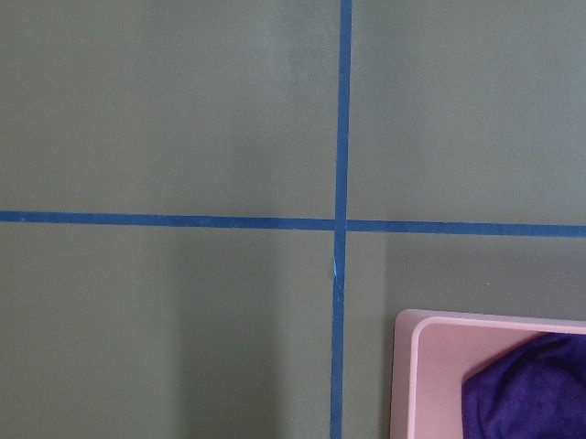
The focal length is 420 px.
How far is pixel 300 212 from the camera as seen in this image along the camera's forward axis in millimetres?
377

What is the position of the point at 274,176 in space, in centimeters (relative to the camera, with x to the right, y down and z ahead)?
(-1.8, -3.8, 38.1)

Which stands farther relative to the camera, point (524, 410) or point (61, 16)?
point (61, 16)

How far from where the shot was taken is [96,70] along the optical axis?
395 millimetres

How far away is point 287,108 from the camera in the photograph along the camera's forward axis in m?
0.384

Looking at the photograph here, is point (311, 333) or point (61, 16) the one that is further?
point (61, 16)

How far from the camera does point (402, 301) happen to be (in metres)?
0.368

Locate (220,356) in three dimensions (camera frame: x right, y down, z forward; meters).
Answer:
(-0.065, 0.122, 0.373)

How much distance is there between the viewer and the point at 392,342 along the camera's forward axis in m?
0.366

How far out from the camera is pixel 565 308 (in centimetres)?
36.2

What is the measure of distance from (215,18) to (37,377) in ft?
1.197

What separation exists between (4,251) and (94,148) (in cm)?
12.7

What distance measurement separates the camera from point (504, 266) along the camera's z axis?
1.200 ft

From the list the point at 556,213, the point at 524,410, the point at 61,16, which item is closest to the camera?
the point at 524,410

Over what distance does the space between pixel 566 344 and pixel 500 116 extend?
0.660ft

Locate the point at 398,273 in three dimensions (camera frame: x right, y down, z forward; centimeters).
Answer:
(9.1, 4.9, 37.0)

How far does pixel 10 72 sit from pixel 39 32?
1.86 inches

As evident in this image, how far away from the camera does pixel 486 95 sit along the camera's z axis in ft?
1.232

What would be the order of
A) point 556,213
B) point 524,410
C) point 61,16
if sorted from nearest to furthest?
point 524,410, point 556,213, point 61,16

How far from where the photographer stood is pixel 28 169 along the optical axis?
0.392 m

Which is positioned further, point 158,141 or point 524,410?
point 158,141

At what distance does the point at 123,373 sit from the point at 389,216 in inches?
10.80

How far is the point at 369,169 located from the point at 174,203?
0.584ft
